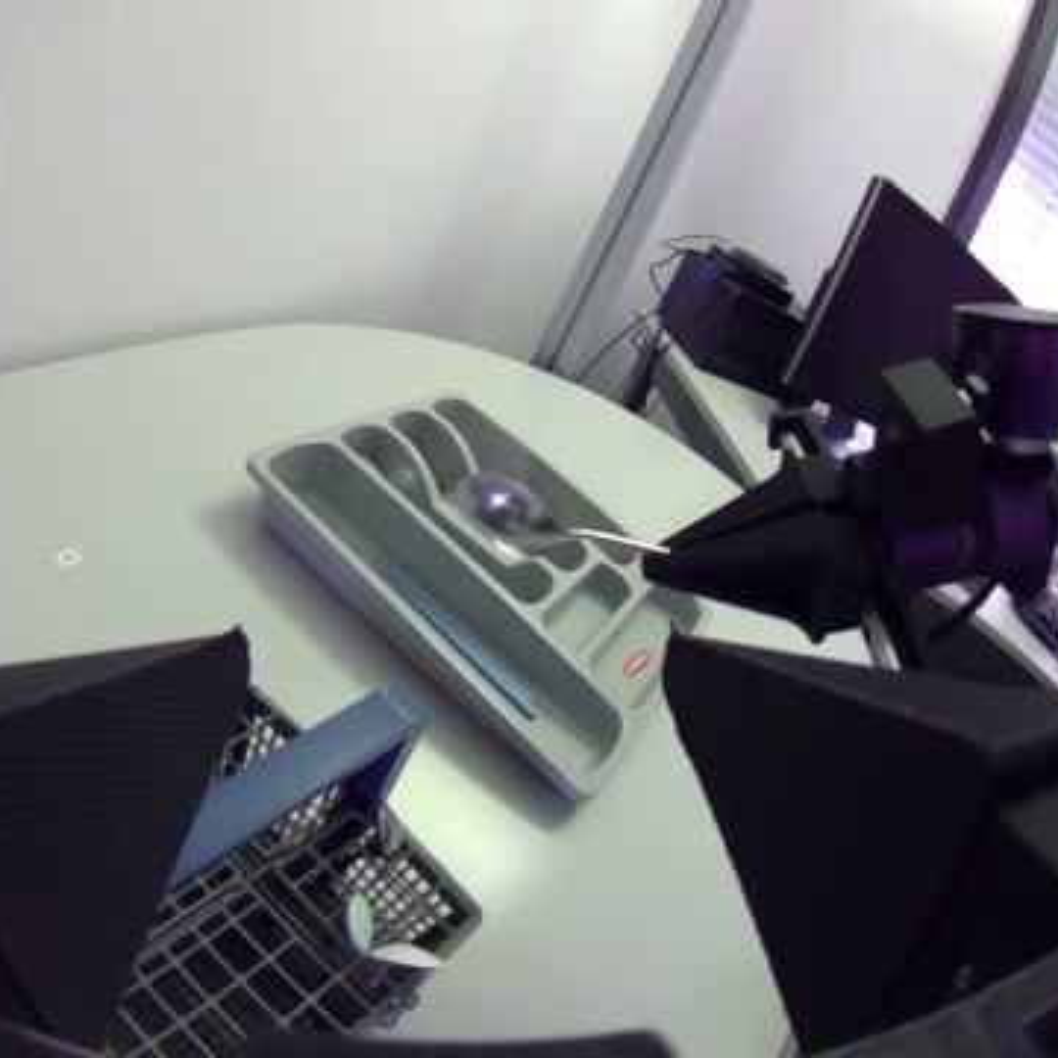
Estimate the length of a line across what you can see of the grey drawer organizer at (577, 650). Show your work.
Real size ≈ 36.5 cm
Opposite edges: (329, 430), (654, 714)
Size in pixels = √((654 - 329)² + (714 - 430)²) = 432 px
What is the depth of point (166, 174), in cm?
58.3
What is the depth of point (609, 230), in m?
0.899
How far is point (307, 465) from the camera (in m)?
0.569
